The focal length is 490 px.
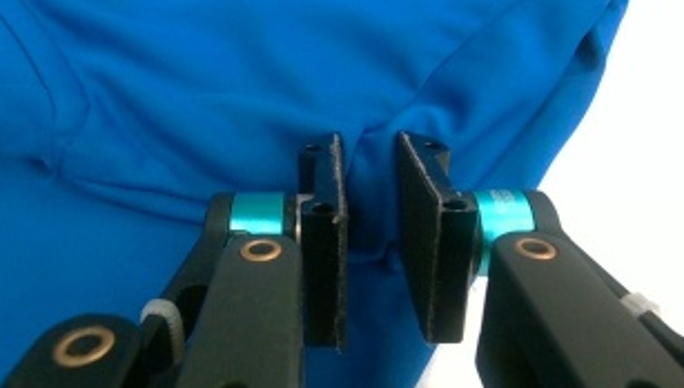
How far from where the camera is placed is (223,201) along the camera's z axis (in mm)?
91

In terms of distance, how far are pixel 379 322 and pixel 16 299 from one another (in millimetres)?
95

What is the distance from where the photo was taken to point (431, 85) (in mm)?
149

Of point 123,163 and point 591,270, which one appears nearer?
point 591,270

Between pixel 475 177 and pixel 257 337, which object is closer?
pixel 257 337

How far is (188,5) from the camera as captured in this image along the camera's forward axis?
15.8 cm

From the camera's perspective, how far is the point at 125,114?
139 millimetres

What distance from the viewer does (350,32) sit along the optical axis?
15.7cm

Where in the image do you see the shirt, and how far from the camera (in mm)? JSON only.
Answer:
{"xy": [239, 34], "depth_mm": 154}

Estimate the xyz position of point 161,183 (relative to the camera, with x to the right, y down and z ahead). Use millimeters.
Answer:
(-50, -3, 133)

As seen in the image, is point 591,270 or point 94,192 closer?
point 591,270

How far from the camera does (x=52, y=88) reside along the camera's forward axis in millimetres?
135

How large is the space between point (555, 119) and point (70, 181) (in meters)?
0.14

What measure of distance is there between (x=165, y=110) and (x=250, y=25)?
0.04 metres

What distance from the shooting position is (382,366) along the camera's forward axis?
121mm

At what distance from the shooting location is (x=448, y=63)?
152mm

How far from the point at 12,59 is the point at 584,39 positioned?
0.607ft

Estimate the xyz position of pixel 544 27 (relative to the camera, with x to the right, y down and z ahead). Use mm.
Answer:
(67, -55, 161)
